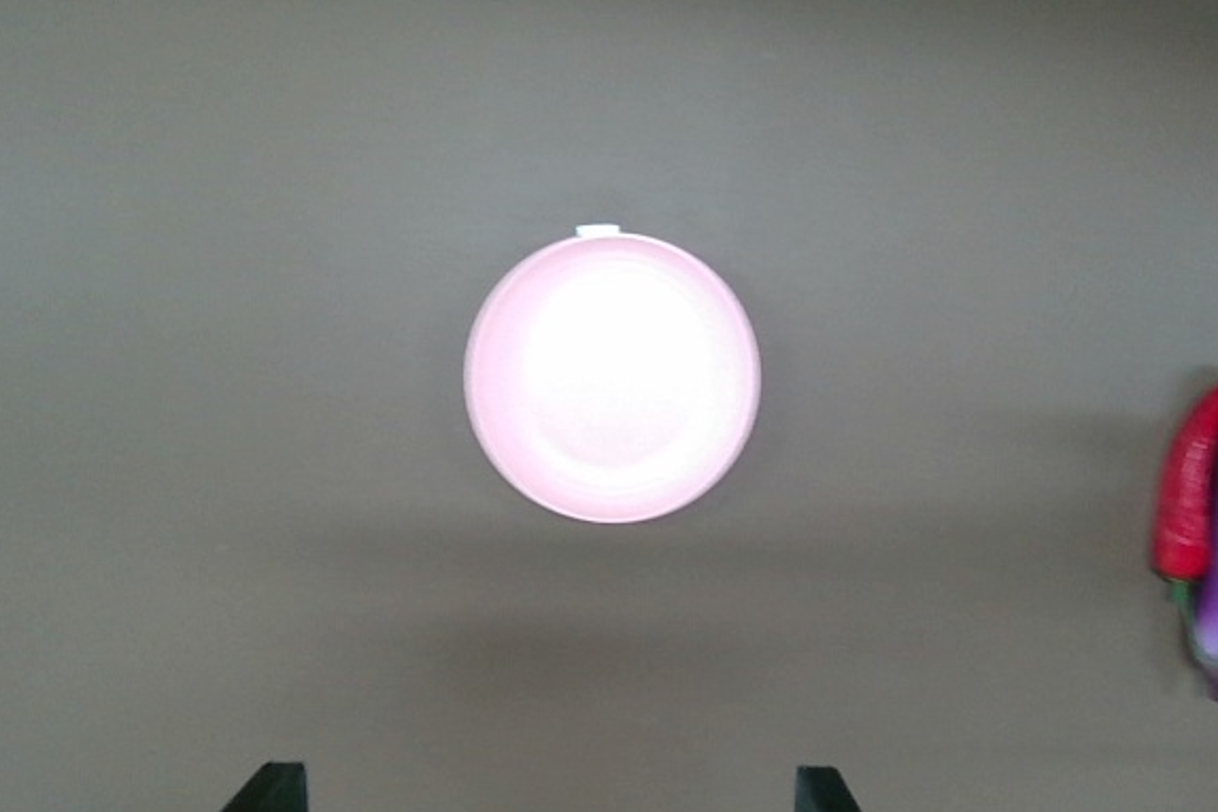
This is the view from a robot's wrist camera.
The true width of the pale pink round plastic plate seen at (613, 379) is 20.1cm.
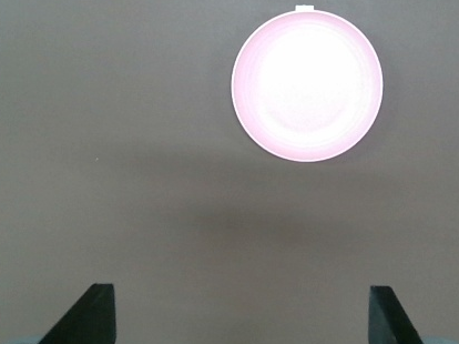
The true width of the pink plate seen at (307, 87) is 20.0cm.
